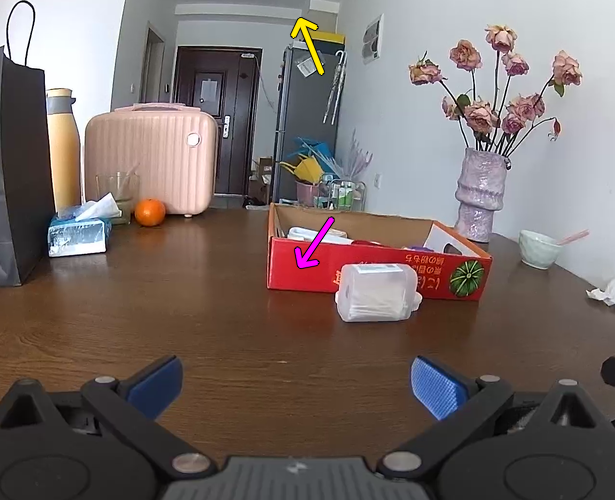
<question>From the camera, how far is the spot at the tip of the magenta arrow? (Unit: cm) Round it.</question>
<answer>Relative to the camera, the spot at the tip of the magenta arrow sits at a depth of 45 centimeters.</answer>
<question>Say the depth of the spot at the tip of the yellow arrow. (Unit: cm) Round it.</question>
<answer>The spot at the tip of the yellow arrow appears at a camera distance of 404 centimeters.</answer>
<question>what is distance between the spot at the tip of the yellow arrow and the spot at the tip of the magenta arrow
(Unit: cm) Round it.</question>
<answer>The 3D distance between the spot at the tip of the yellow arrow and the spot at the tip of the magenta arrow comes to 470 centimeters.</answer>
